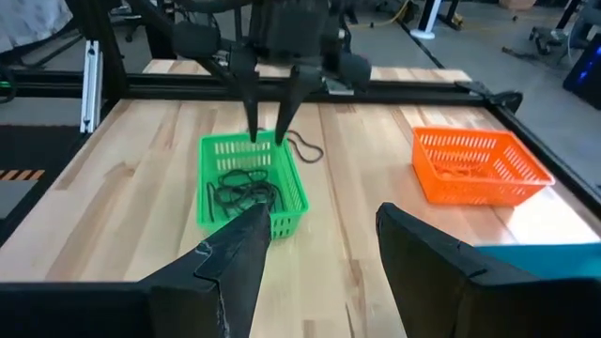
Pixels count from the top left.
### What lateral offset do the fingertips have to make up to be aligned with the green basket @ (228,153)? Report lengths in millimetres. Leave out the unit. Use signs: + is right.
-108

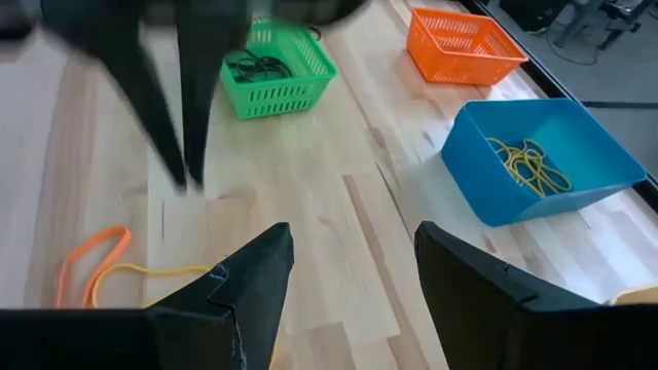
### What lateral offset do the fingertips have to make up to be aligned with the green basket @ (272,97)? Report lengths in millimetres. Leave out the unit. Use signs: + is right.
-65

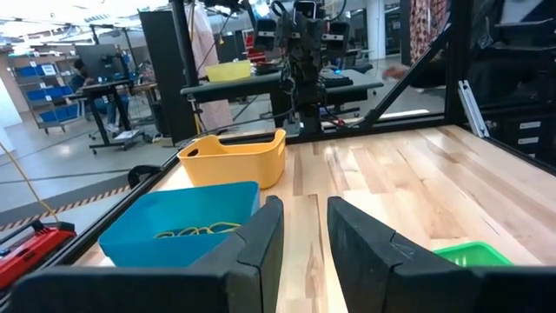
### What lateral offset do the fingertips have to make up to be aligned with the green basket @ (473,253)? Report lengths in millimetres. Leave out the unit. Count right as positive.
+160

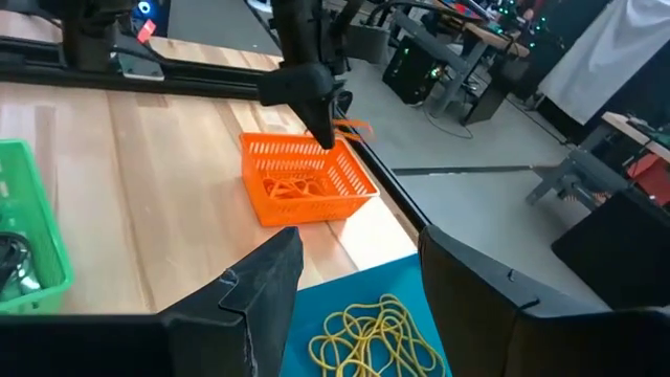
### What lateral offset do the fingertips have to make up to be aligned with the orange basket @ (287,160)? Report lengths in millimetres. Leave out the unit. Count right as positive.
-73

